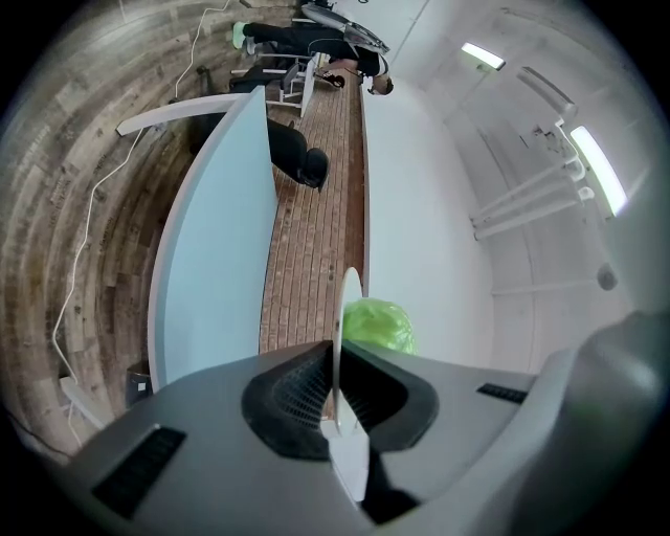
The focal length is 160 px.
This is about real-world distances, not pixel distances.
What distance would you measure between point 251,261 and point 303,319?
0.51 metres

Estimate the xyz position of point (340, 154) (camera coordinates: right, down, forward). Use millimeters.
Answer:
(59, -1045, 1304)

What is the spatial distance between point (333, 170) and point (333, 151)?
0.25 m

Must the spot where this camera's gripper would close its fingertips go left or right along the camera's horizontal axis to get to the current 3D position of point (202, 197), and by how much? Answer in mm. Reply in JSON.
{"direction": "left", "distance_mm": 276}

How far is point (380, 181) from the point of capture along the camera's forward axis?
1170 millimetres

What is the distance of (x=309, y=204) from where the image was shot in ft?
3.69

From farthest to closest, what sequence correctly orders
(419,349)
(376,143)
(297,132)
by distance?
1. (376,143)
2. (419,349)
3. (297,132)

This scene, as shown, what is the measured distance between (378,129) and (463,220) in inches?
52.28

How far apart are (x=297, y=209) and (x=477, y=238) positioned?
186.9cm

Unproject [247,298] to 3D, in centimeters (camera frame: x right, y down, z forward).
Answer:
(-38.5, 14.9, 63.9)

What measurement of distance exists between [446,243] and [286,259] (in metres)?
1.34

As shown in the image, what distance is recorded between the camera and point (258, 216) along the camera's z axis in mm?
656

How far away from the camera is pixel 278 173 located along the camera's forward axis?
111.0cm

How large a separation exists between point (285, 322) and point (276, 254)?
44.3cm

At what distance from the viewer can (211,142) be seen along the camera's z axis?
240mm

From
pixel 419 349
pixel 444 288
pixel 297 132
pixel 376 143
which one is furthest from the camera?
pixel 376 143

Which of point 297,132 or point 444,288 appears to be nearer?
point 297,132

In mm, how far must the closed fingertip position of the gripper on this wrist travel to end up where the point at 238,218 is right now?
513

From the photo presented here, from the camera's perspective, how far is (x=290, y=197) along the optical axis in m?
1.10

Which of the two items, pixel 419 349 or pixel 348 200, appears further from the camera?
pixel 348 200

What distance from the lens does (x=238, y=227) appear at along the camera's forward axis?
465 millimetres

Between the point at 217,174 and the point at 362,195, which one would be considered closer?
the point at 217,174

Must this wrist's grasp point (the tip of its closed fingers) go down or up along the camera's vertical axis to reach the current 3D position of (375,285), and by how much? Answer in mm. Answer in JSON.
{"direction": "down", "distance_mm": 75}

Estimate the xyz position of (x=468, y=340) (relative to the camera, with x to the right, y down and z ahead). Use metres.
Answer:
(1.242, 0.702, 1.118)

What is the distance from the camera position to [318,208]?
1.14 m

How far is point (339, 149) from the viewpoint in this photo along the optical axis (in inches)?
51.81

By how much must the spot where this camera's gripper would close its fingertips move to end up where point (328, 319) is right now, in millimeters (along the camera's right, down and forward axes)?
(-49, 308, 897)
